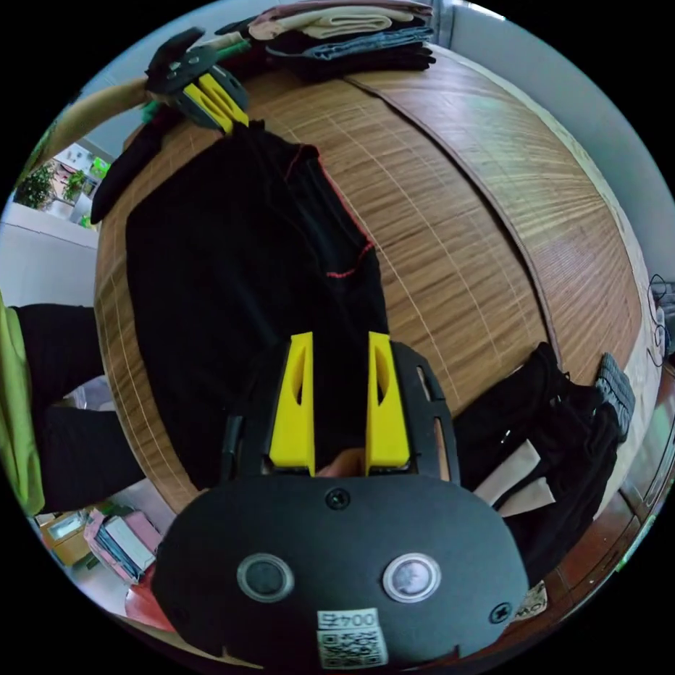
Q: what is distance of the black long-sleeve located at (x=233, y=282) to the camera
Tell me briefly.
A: 192 mm or so.
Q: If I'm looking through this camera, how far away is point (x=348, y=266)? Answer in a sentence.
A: Its depth is about 185 mm.
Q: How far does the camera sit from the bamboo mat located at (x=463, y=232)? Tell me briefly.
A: About 175 mm.
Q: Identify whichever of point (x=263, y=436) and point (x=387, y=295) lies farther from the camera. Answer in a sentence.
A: Point (x=387, y=295) lies farther out.
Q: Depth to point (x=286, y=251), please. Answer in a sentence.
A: I'd say 187 mm.
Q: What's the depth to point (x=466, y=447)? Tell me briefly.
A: Estimated at 156 mm.
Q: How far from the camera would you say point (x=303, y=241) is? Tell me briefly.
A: Looks like 183 mm.
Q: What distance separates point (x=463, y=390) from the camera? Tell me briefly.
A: Depth: 175 mm.
